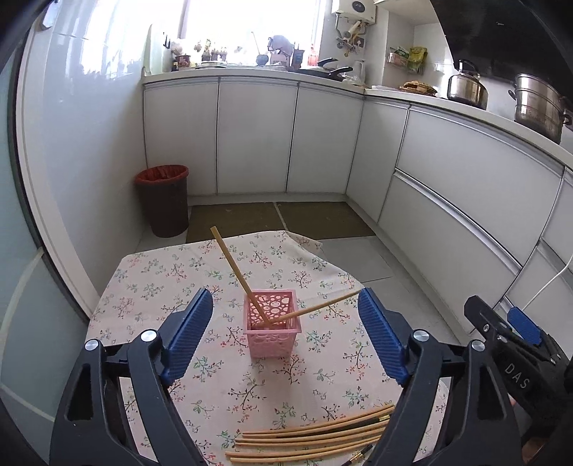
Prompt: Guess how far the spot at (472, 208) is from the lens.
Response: 54.3 centimeters

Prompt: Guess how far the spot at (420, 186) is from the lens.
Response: 78.3 centimeters

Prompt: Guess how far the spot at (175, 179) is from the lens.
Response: 82.4 centimeters

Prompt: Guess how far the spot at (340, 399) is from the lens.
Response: 26.9 centimeters

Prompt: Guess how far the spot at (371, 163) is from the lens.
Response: 109.3 centimeters

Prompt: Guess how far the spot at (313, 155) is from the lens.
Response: 120.2 centimeters

